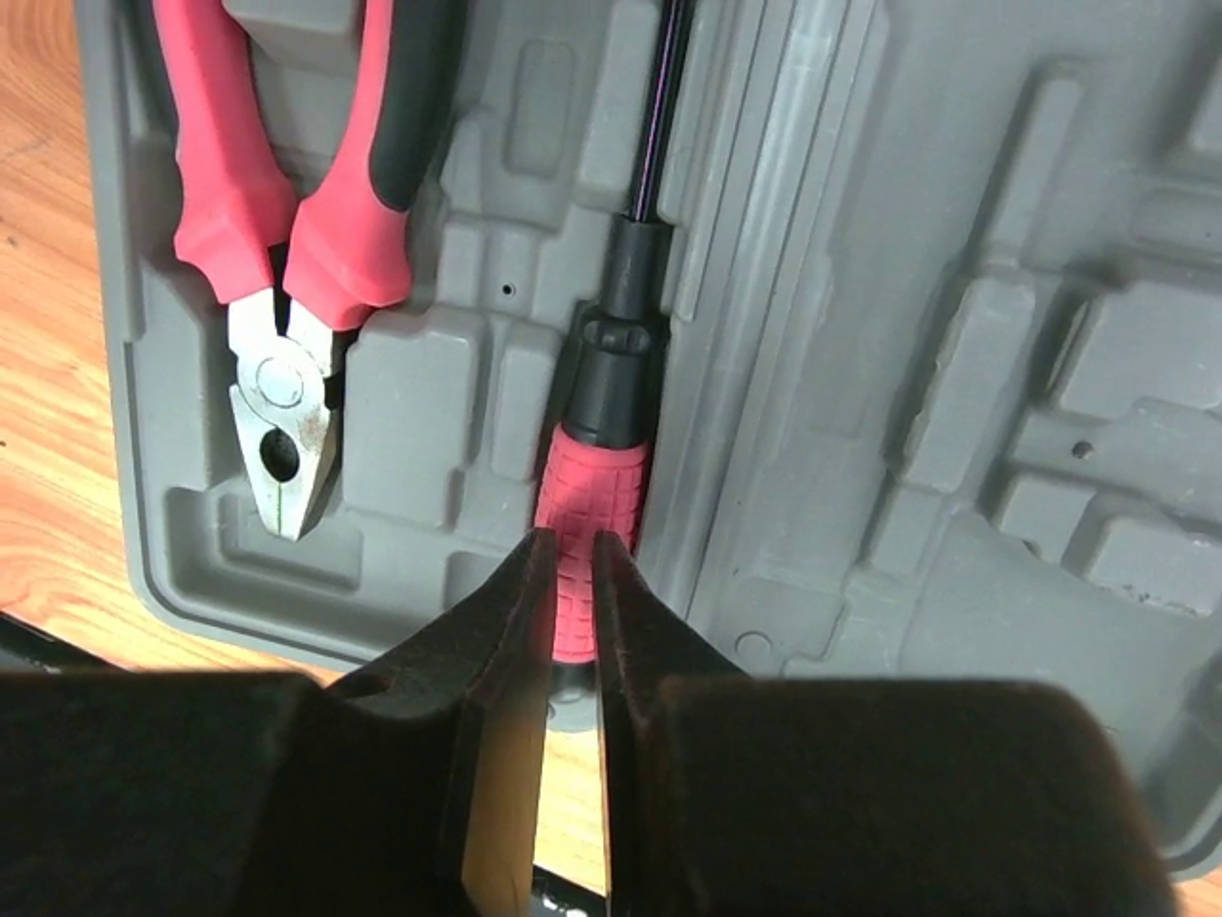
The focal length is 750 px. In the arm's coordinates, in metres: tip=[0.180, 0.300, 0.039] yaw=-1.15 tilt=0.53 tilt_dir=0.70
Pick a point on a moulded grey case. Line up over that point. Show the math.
Moulded grey case: pixel (940, 438)
Spot straight below the gripper: (575, 546)
Gap right in the image ~ 0.069 m
Gap up in the image ~ 0.025 m
Image right, in the arm's axes = (cos(yaw), sin(yaw)) = (cos(-1.15), sin(-1.15)) = (0.408, -0.913)
Image up, in the arm's axes = (-sin(yaw), cos(yaw)) = (0.913, 0.408)
Move = gap right * image right + gap up * image up = 0.069 * (0.408, -0.913) + 0.025 * (0.913, 0.408) = (0.051, -0.053) m
Target = tip + move = (0.180, 0.300) + (0.051, -0.053) = (0.231, 0.247) m
Length of the move = sqrt(0.051**2 + (-0.053)**2) = 0.074 m
Lined up before moving (within 0.02 m)? 0.074 >= 0.02, so no
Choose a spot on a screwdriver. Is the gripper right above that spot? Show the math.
Screwdriver: pixel (596, 469)
Spot straight below the gripper: (575, 546)
Gap right in the image ~ 0.004 m
Gap up in the image ~ 0.017 m
Image right, in the arm's axes = (cos(yaw), sin(yaw)) = (cos(-1.15), sin(-1.15)) = (0.408, -0.913)
Image up, in the arm's axes = (-sin(yaw), cos(yaw)) = (0.913, 0.408)
Move = gap right * image right + gap up * image up = 0.004 * (0.408, -0.913) + 0.017 * (0.913, 0.408) = (0.017, 0.003) m
Target = tip + move = (0.180, 0.300) + (0.017, 0.003) = (0.197, 0.303) m
Length of the move = sqrt(0.017**2 + 0.003**2) = 0.017 m
Lined up (within 0.02 m)? 0.017 < 0.02, so yes
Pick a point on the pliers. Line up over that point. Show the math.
Pliers: pixel (346, 262)
Spot straight below the gripper: (575, 546)
Gap right in the image ~ -0.042 m
Gap up in the image ~ 0.055 m
Image right, in the arm's axes = (cos(yaw), sin(yaw)) = (cos(-1.15), sin(-1.15)) = (0.408, -0.913)
Image up, in the arm's axes = (-sin(yaw), cos(yaw)) = (0.913, 0.408)
Move = gap right * image right + gap up * image up = -0.042 * (0.408, -0.913) + 0.055 * (0.913, 0.408) = (0.033, 0.061) m
Target = tip + move = (0.180, 0.300) + (0.033, 0.061) = (0.213, 0.361) m
Length of the move = sqrt(0.033**2 + 0.061**2) = 0.069 m
Lined up before moving (within 0.02 m)? 0.069 >= 0.02, so no
